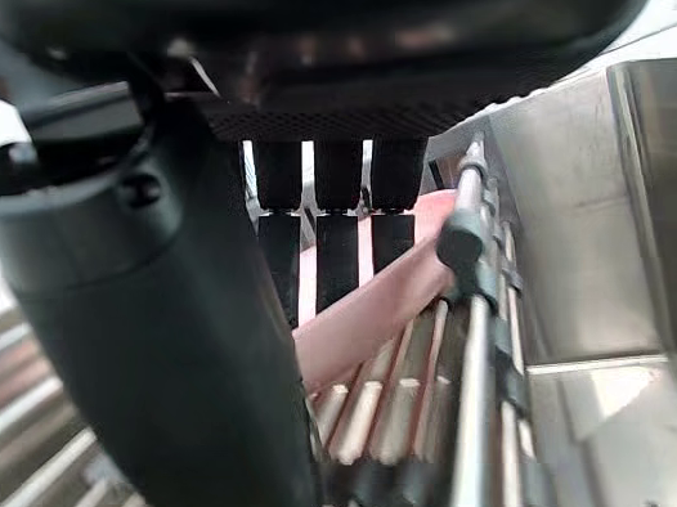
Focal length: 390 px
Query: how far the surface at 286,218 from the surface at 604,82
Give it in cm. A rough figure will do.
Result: 19 centimetres
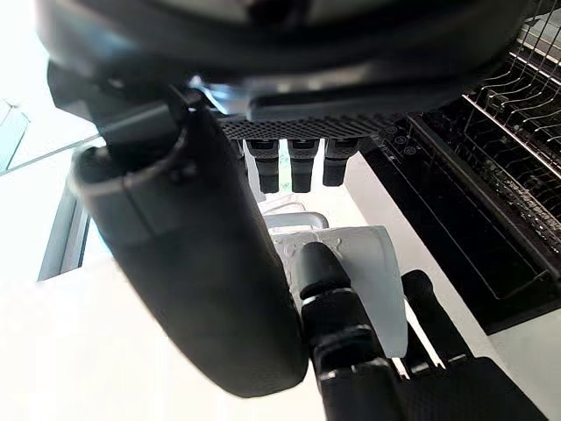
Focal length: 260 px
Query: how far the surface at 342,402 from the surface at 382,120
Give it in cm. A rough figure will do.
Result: 8 centimetres
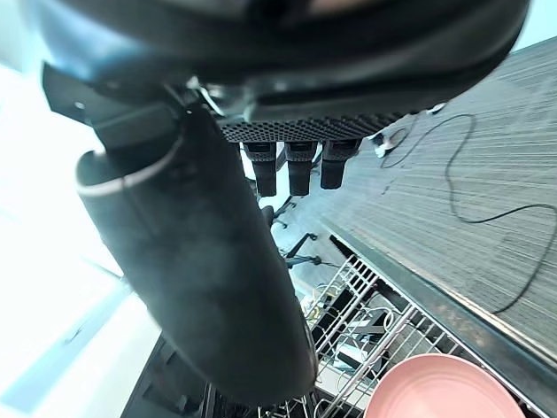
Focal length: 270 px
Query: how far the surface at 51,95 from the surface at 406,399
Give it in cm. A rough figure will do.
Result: 44 centimetres
